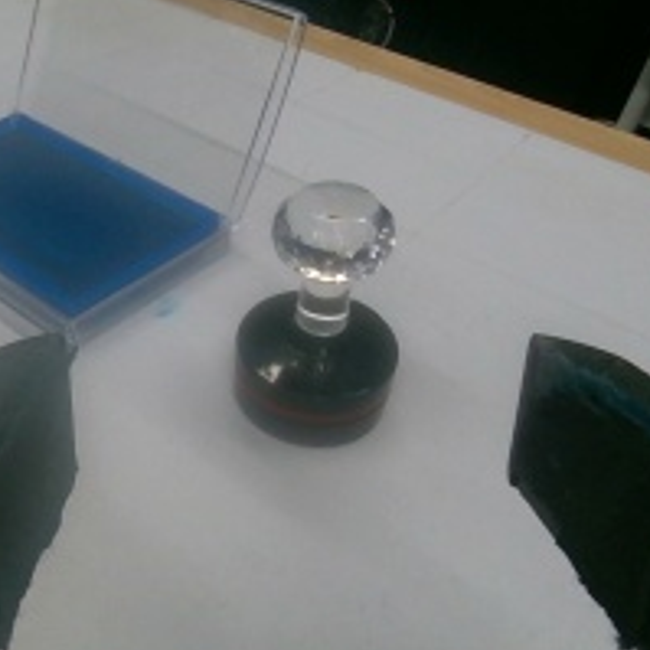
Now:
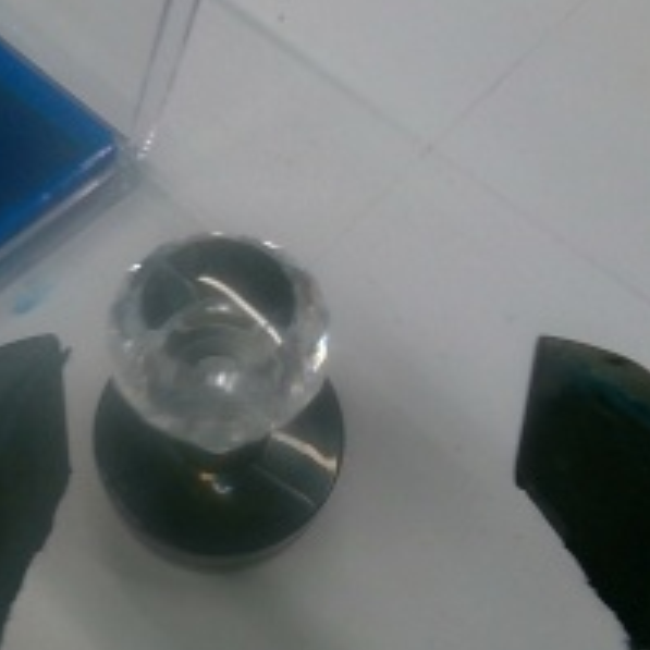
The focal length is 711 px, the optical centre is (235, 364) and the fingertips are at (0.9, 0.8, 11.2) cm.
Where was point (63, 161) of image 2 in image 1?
[186, 228]
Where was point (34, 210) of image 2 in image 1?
[168, 254]
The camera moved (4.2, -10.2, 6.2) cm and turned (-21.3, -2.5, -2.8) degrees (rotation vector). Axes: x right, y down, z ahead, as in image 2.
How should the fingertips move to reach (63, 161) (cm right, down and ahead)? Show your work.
Match in image 1: (186, 228)
Lens distortion: small
With the camera's turn undone = (186, 228) rotated by (21.3, 2.5, 2.8) degrees = (227, -84)
Parallax in y = -84 - 161 = -245 px
Pixels from centre = -84 - 364 = -448 px
Depth = (focal length * move down - pixels from centre * move ahead) / parallax = (711 * (-10.2) - (-448) * 6.2) / (-245) = (-7252.2 - (-2777.6)) / (-245) = -4474.6 / (-245) = 18.3 cm
Right of the camera = (x - centre x) * depth / focal length = (63 - 235) * 18.3 / 711 = -4.4 cm
Down from the camera = (y - centre y) * depth / focal length = (161 - 364) * 18.3 / 711 = -5.2 cm
Offset = (right, down, depth) - fingertips = (-4.4, -5.2, 18.3) - (0.9, 0.8, 11.2) = (-5.3, -6.0, 7.1) cm
If I closed now, would that point be between the fingertips? no
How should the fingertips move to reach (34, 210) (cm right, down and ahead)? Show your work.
Match in image 1: (168, 254)
Lens distortion: small
With the camera's turn undone = (168, 254) rotated by (21.3, 2.5, 2.8) degrees = (206, -50)
Parallax in y = -50 - 210 = -260 px
Pixels from centre = -50 - 364 = -414 px
Depth = (focal length * move down - pixels from centre * move ahead) / parallax = (711 * (-10.2) - (-414) * 6.2) / (-260) = (-7252.2 - (-2566.8)) / (-260) = -4685.4 / (-260) = 18.0 cm
Right of the camera = (x - centre x) * depth / focal length = (34 - 235) * 18.0 / 711 = -5.1 cm
Down from the camera = (y - centre y) * depth / focal length = (210 - 364) * 18.0 / 711 = -3.9 cm
Offset = (right, down, depth) - fingertips = (-5.1, -3.9, 18.0) - (0.9, 0.8, 11.2) = (-6.0, -4.7, 6.8) cm
If I closed now, would that point be between the fingertips? no
